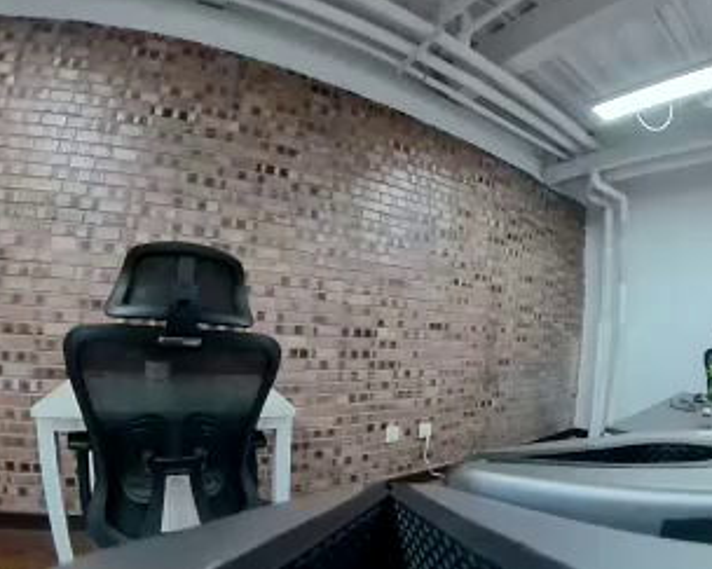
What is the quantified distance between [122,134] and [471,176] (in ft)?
6.918

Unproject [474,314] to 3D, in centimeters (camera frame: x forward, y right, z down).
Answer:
(234.7, 81.7, 20.4)

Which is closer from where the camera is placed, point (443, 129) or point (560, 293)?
point (443, 129)

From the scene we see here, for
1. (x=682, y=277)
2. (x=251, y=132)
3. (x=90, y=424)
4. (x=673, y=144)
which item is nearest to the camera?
(x=90, y=424)

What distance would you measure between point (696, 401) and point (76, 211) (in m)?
2.925

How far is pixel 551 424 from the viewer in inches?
109.70

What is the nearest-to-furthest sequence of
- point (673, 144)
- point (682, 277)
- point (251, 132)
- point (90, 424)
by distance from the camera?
point (90, 424) → point (251, 132) → point (673, 144) → point (682, 277)

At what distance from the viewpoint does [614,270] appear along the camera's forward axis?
2637mm

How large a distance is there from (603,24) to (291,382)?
2.564 metres

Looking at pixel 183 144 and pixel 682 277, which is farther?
pixel 682 277

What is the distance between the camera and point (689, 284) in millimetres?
2131

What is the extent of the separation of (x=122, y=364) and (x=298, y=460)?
49.62 inches

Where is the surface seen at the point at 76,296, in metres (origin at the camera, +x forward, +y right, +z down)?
(1.310, -1.186, 0.025)

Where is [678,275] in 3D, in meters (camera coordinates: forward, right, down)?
(2.218, 2.593, -0.139)

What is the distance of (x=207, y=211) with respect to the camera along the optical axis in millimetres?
1596

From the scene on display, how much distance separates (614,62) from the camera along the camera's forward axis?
192.5cm

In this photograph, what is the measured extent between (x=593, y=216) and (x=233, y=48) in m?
3.403

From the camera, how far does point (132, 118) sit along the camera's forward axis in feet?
4.729

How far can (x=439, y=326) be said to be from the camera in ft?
7.195

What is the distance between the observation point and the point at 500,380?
2449 millimetres

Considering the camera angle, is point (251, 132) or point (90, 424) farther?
point (251, 132)

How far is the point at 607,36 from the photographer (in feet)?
5.706

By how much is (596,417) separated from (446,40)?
310.3 centimetres
